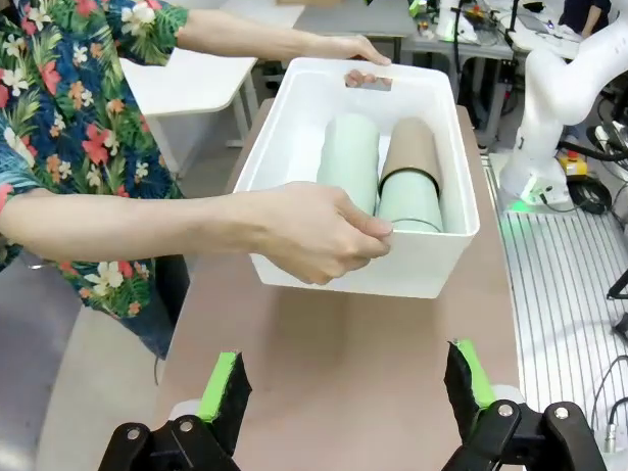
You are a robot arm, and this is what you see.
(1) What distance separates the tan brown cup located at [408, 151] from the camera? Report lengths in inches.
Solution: About 19.6 inches.
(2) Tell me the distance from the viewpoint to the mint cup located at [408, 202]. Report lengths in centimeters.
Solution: About 43.3 centimeters.
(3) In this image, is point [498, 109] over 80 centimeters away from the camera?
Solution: Yes.
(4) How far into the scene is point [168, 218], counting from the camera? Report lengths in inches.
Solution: About 12.5 inches.
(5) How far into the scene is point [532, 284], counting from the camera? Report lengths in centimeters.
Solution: About 76.7 centimeters.
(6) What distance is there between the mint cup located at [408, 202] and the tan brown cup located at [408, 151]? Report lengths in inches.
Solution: About 4.1 inches.
